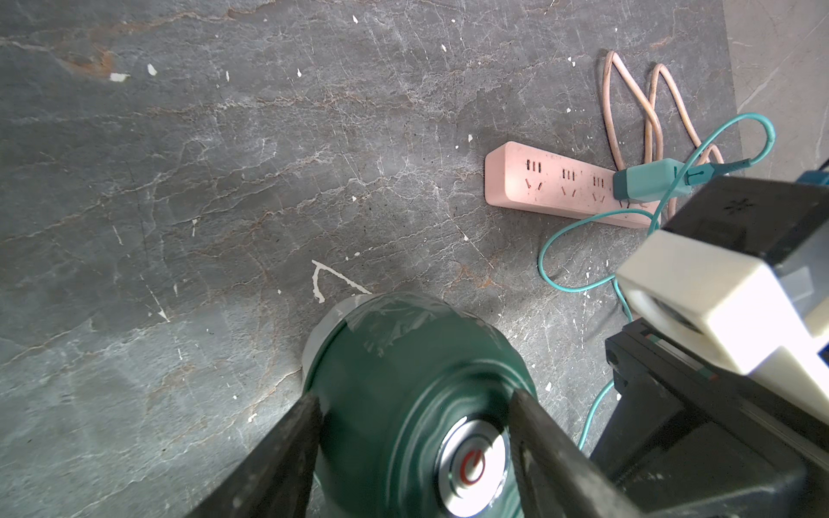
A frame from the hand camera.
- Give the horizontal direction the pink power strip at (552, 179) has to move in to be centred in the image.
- Left.
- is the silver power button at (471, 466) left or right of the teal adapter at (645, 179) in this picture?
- Left.
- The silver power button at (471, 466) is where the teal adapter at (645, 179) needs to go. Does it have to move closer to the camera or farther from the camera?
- Closer.
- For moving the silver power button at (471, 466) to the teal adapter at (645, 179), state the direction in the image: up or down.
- Up.
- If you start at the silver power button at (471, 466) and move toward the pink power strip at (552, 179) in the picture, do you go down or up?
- Up.
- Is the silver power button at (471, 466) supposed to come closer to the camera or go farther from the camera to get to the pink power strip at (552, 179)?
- Farther.
